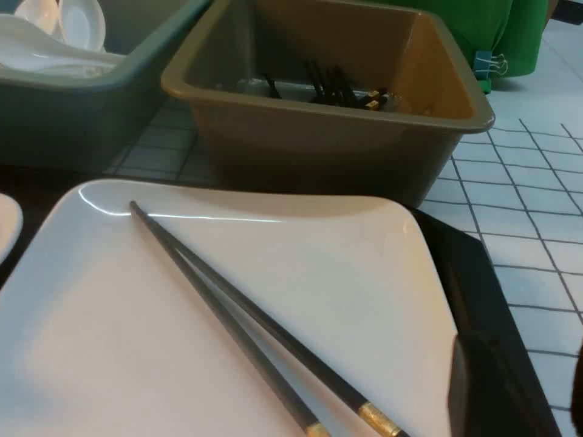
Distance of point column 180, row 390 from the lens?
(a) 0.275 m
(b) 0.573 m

a

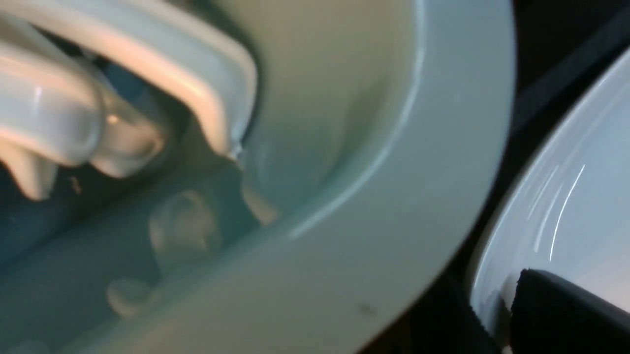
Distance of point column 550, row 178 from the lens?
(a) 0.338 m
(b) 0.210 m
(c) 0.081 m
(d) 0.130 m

d

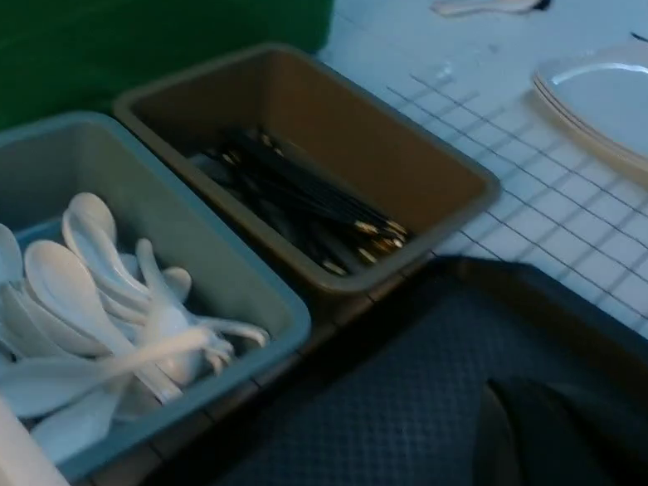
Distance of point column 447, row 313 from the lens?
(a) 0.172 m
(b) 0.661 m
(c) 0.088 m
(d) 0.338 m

b

